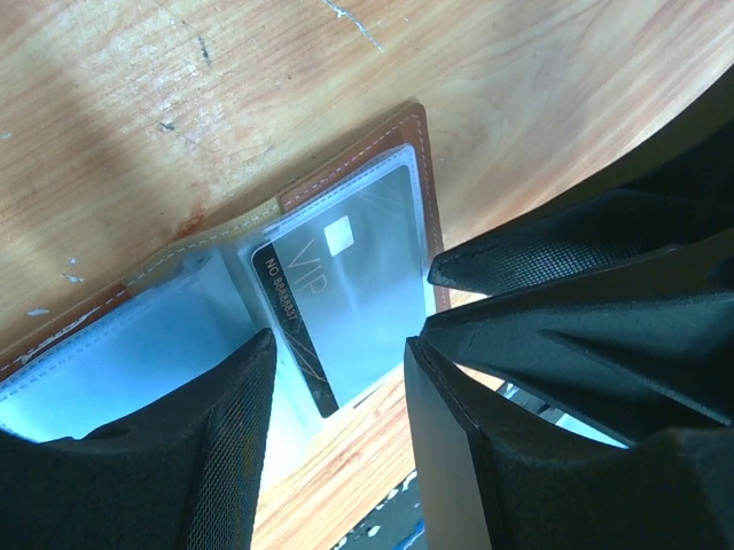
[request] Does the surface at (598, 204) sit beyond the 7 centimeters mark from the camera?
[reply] Yes
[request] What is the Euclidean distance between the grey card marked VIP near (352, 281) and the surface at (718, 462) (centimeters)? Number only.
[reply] 13.5
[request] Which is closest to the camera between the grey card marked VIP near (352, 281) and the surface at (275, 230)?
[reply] surface at (275, 230)
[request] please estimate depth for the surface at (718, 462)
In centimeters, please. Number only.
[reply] 3.4
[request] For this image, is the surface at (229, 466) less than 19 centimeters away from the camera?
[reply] Yes
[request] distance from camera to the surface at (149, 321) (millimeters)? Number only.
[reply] 123
